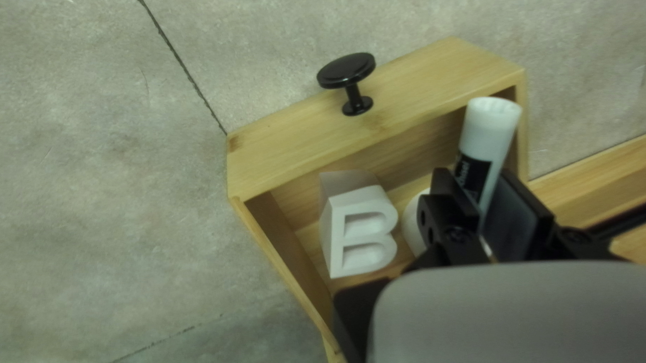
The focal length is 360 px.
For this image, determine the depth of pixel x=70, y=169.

Relative to the camera, pixel x=70, y=169 sits at a depth of 21.6 cm.

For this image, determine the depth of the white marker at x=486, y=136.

Relative to the camera, the white marker at x=486, y=136 sits at a depth of 13.0 cm.

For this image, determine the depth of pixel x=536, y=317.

Relative to the camera, pixel x=536, y=317 sits at a depth of 6.9 cm.

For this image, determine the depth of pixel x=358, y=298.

Relative to the camera, pixel x=358, y=298 sits at a depth of 10.3 cm.

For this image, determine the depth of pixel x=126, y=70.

Relative to the camera, pixel x=126, y=70 sits at a depth of 19.1 cm.

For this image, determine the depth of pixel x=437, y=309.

Relative to the camera, pixel x=437, y=309 sits at a depth of 7.3 cm.

